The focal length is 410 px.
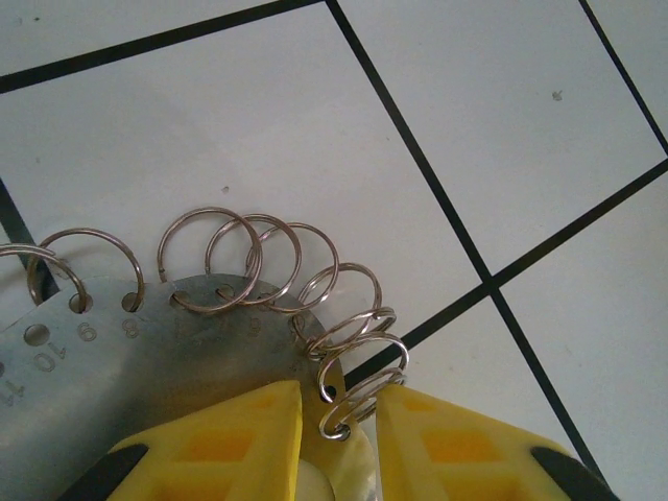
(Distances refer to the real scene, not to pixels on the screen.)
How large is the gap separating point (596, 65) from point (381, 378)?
141 millimetres

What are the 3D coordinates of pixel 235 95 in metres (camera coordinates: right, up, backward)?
(-0.026, 0.042, -0.109)

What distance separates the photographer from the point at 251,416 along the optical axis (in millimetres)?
76

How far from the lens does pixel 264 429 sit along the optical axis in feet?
0.23

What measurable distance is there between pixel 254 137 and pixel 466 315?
0.251 feet

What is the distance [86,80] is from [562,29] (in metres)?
0.16

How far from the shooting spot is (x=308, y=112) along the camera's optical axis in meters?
0.12

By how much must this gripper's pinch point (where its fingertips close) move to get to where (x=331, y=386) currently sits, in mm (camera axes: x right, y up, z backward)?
(-2, 2, -6)

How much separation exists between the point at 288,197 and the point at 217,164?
0.065ft

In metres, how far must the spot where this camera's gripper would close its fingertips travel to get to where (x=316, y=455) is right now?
0.01

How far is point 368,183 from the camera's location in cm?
11.6

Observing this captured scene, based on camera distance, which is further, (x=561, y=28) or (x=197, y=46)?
(x=561, y=28)

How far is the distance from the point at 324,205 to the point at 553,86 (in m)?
0.10

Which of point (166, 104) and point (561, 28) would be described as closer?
point (166, 104)

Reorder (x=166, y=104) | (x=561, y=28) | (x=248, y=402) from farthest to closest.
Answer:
(x=561, y=28), (x=166, y=104), (x=248, y=402)

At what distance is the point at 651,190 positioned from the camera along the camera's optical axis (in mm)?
148

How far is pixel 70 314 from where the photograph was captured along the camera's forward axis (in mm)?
88

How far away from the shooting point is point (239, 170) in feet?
0.35

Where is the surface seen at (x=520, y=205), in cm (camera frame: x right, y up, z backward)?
(6.0, 1.5, -13.0)

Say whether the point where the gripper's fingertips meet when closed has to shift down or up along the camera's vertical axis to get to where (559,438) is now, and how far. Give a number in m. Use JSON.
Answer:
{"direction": "down", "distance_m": 0.020}

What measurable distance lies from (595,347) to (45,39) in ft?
0.57

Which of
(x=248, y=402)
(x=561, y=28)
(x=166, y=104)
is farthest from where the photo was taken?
(x=561, y=28)

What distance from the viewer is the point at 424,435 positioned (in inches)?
2.75

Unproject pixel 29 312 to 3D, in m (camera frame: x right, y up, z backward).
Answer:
(-0.064, -0.013, -0.086)

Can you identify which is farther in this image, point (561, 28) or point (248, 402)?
point (561, 28)

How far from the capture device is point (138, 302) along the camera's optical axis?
0.301 ft

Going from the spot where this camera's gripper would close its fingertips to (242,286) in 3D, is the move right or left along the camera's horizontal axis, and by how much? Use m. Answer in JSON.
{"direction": "left", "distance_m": 0.023}
